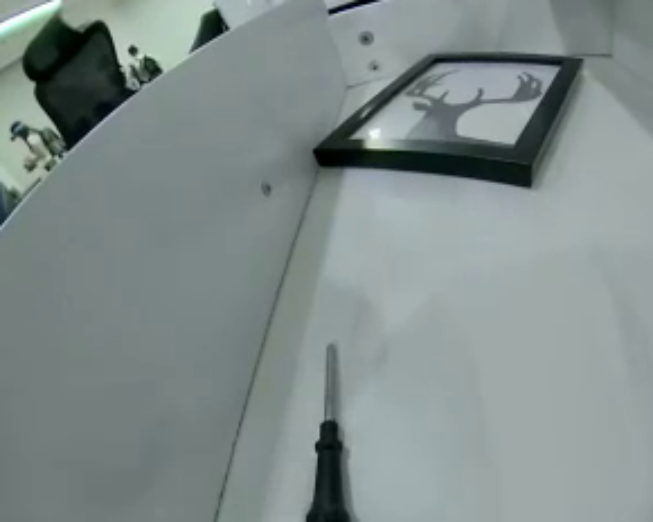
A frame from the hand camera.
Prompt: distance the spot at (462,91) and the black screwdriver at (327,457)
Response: approx. 313 mm

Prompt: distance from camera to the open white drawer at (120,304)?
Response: approx. 98 mm

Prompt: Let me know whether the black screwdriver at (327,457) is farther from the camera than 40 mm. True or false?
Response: true

